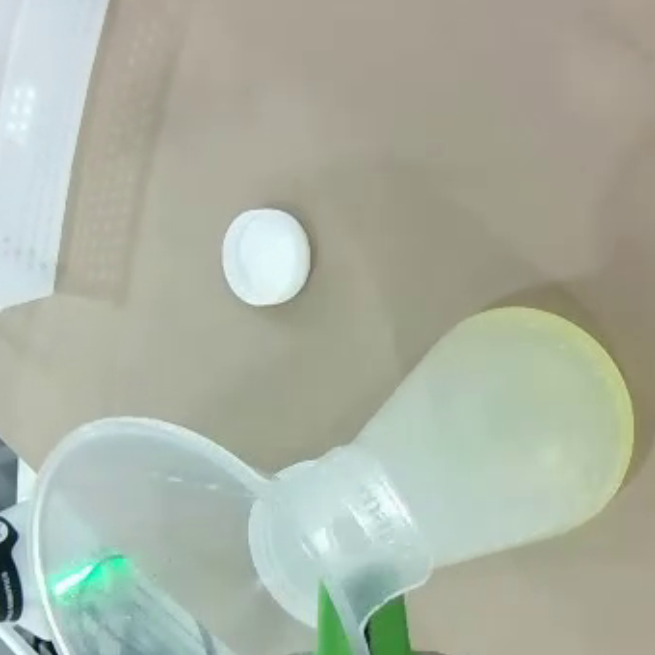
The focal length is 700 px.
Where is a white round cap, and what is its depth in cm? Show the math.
Pixel: (266, 255)
Edges: (266, 209), (266, 305)
Size in the image = 305 - 209 = 96 px
Physical size ≈ 5.3 cm
Depth = focal length × physical size / size in the image = 700 × 5.3 / 96 = 38.6 cm
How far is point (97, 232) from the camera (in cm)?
46.5
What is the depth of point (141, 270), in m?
0.45
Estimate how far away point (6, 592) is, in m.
0.69
